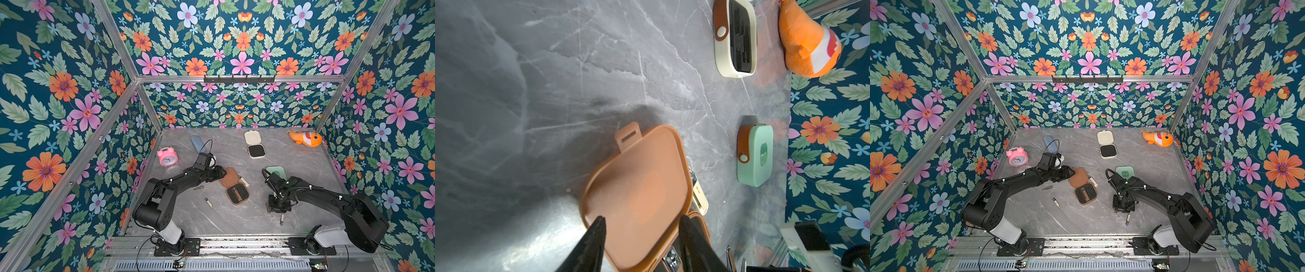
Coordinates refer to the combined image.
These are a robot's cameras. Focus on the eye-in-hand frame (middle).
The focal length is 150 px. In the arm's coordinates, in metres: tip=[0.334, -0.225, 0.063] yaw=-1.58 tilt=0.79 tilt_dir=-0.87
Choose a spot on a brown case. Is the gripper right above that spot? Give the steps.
Brown case: at (640, 188)
Where the gripper would land: (621, 205)
Gap right in the image ≈ 0.018 m
Gap up in the image ≈ 0.010 m
Image right, in the arm's axes = (cos(yaw), sin(yaw)) = (cos(-1.58), sin(-1.58)) = (-0.009, -1.000)
Image up, in the arm's axes = (-sin(yaw), cos(yaw)) = (1.000, -0.009)
Move = gap right × image right + gap up × image up = 0.018 × (-0.009, -1.000) + 0.010 × (1.000, -0.009) = (0.010, -0.018) m
Goal = tip + move = (0.334, -0.225) + (0.010, -0.018) = (0.344, -0.243) m
Distance to move = √(0.010² + (-0.018)²) = 0.021 m
Lined up (within 0.02 m)? 0.021 ≥ 0.02, so no
